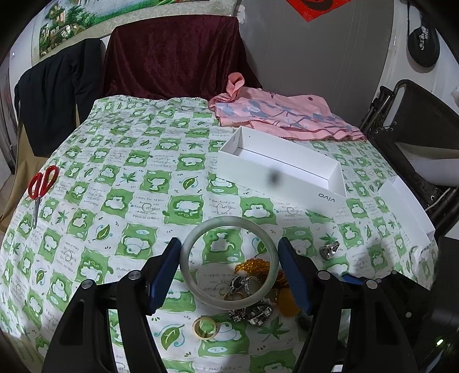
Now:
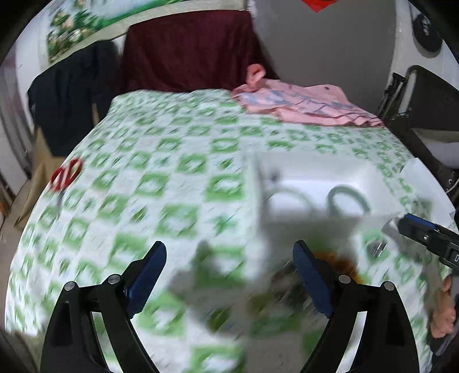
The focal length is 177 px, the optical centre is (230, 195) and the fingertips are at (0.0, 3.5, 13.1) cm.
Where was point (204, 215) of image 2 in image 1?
[163, 237]
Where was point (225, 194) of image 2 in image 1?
[184, 216]
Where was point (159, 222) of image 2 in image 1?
[121, 241]
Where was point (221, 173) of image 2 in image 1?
[183, 192]
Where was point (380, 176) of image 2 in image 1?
[354, 196]
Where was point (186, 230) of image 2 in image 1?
[144, 252]
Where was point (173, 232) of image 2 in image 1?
[133, 252]
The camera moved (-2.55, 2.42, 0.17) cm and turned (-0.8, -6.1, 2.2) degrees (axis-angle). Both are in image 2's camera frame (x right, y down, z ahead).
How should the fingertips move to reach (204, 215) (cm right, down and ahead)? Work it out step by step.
Same point in image 1: (163, 237)
Lens distortion: too large to triangulate
Estimated depth ≈ 18.4 cm
Right of the camera = (x - centre x) × depth / focal length = (204 - 230) × 18.4 / 177 = -2.7 cm
Down from the camera = (y - centre y) × depth / focal length = (215 - 195) × 18.4 / 177 = 2.1 cm
From the fingertips = (right, down, depth) - fingertips = (-2.7, 2.1, 18.4) - (0.0, 3.5, 13.1) = (-2.7, -1.4, 5.3) cm
Is that point where the fingertips would close? no
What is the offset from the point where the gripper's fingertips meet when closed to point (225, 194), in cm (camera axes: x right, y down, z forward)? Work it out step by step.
Same point in image 1: (184, 216)
Lens distortion: small
With the camera's turn undone = (184, 216) rotated by (0.8, 6.1, -2.2) degrees = (204, 214)
Disparity in x = 204 - 225 = -21 px
Pixels from centre = 204 - 230 = -26 px
Depth = (focal length × move right - pixels from centre × move ahead) / disparity = (177 × (-2.55) - (-26) × 0.17) / (-21) = (-451.35 - (-4.42)) / (-21) = -446.93 / (-21) = 21.3 cm
Right of the camera = (x - centre x) × depth / focal length = (225 - 230) × 21.3 / 177 = -0.6 cm
Down from the camera = (y - centre y) × depth / focal length = (194 - 195) × 21.3 / 177 = -0.1 cm
From the fingertips = (right, down, depth) - fingertips = (-0.6, -0.1, 21.3) - (0.0, 3.5, 13.1) = (-0.6, -3.6, 8.2) cm
Is that point where the fingertips would close? no
